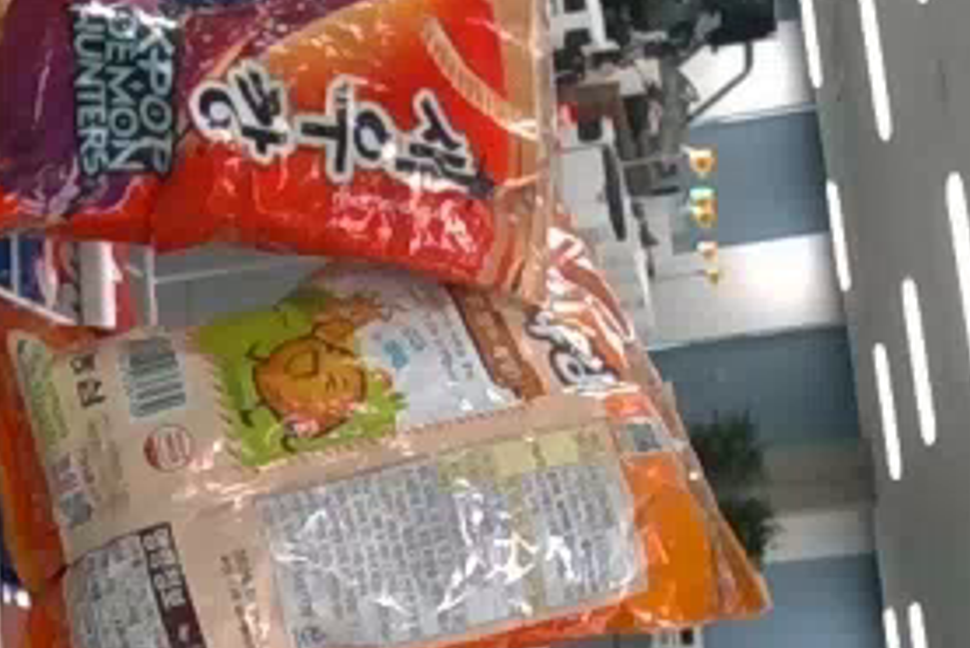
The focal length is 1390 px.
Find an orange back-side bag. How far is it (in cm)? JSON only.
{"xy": [365, 481], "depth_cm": 40.9}
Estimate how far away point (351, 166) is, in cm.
41.8
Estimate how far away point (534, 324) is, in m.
0.45
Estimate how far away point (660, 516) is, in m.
0.44
